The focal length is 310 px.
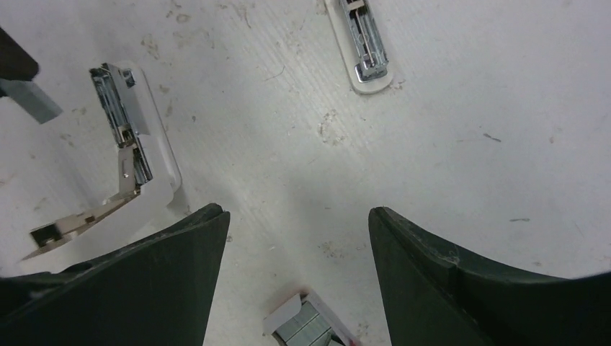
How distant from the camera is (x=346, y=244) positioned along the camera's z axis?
0.750 ft

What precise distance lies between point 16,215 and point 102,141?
97 millimetres

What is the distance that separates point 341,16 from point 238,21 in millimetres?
76

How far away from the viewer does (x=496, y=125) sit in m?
0.217

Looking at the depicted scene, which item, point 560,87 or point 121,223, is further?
point 560,87

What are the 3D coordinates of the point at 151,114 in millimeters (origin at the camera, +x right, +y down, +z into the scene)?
(-116, -45, 239)

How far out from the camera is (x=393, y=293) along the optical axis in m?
0.113

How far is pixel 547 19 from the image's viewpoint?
212 mm

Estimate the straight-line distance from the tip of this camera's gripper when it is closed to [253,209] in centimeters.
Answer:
9.2

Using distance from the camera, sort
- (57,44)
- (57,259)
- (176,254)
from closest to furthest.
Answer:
1. (176,254)
2. (57,259)
3. (57,44)

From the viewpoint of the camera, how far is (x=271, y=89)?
0.230 m

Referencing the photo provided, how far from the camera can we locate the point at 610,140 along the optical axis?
0.210 metres

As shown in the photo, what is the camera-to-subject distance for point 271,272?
0.234 metres

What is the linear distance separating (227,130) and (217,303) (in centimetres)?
13.2

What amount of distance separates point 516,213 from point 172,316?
22.7cm

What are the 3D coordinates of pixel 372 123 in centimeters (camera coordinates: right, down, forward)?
(5.0, -3.5, 22.4)

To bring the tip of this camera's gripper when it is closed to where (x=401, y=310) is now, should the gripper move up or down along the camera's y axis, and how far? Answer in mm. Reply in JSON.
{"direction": "down", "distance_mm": 28}

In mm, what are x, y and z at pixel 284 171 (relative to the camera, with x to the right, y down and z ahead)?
(-13, -1, 231)

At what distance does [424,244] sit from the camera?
0.303 ft

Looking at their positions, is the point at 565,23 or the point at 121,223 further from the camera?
the point at 565,23

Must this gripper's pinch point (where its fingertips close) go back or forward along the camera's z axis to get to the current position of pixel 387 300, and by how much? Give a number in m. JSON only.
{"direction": "back", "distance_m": 0.028}

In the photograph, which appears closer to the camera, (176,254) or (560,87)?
(176,254)

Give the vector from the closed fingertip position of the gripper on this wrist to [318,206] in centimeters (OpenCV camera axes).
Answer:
(1.4, 0.7, 8.0)

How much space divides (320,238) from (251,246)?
0.170 ft

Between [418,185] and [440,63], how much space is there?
8.7 cm

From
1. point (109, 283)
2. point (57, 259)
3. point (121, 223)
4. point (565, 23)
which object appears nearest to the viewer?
point (109, 283)

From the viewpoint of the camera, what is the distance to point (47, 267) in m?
0.126
